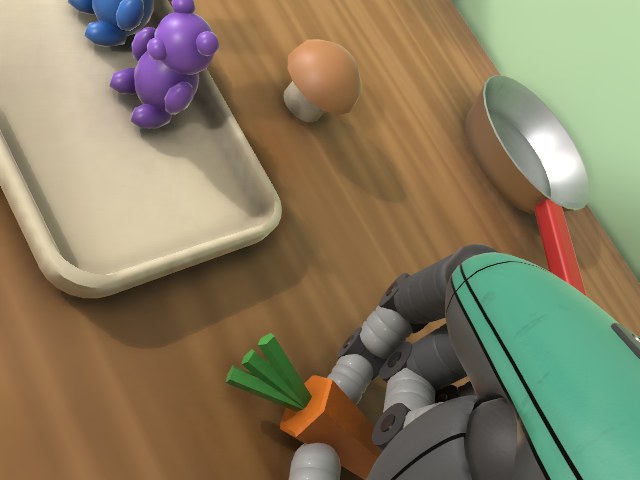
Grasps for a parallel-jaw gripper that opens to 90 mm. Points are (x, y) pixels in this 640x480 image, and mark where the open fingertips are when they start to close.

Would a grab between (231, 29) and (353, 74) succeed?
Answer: No

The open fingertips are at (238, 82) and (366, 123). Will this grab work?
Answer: Yes

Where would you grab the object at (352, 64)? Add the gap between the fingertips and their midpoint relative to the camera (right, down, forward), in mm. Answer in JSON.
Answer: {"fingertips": [[258, 56], [351, 142]], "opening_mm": 61, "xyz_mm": [-7, -68, 252]}

